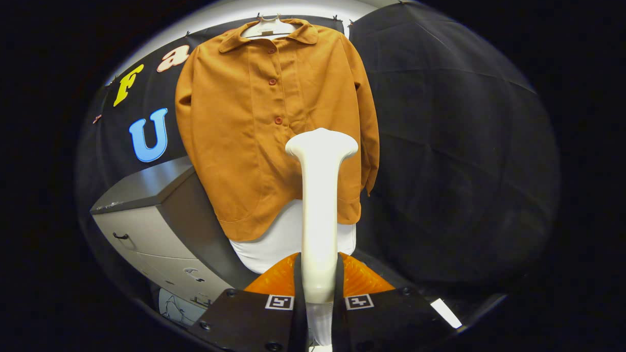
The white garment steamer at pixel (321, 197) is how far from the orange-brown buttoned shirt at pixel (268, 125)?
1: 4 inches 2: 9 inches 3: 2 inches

2

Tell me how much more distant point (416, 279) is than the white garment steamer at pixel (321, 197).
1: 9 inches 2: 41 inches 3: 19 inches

3

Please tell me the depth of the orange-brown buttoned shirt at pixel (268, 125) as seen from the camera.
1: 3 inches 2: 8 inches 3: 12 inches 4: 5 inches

3

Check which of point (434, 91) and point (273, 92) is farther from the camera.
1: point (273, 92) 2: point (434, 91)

2

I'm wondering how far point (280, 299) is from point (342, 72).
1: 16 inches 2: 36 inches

1

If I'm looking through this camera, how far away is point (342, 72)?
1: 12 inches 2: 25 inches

1

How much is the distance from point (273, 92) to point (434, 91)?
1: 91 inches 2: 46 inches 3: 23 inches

3

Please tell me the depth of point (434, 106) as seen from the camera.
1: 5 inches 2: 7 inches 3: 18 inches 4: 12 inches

3

